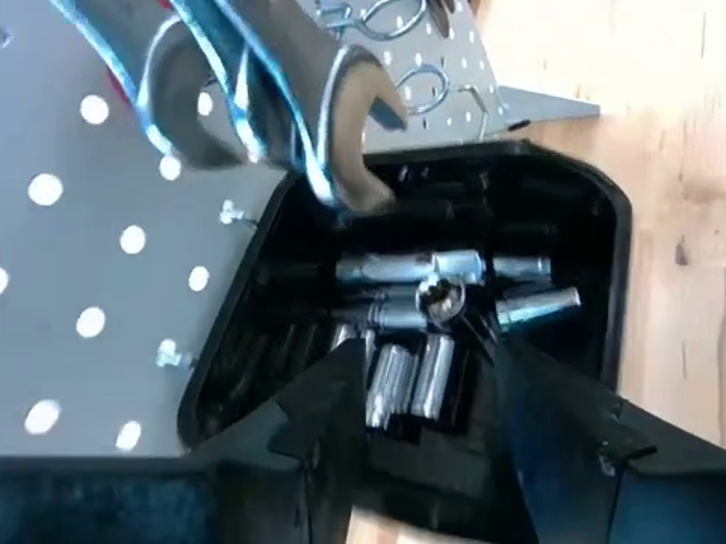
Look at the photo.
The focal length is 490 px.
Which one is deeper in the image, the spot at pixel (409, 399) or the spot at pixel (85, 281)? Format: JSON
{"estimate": "spot at pixel (409, 399)"}
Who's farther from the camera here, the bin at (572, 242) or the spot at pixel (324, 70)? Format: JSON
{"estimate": "bin at (572, 242)"}
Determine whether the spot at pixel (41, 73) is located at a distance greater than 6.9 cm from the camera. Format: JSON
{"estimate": true}
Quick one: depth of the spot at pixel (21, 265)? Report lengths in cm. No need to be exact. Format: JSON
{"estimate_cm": 12}
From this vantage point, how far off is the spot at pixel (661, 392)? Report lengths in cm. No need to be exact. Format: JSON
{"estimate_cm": 28}
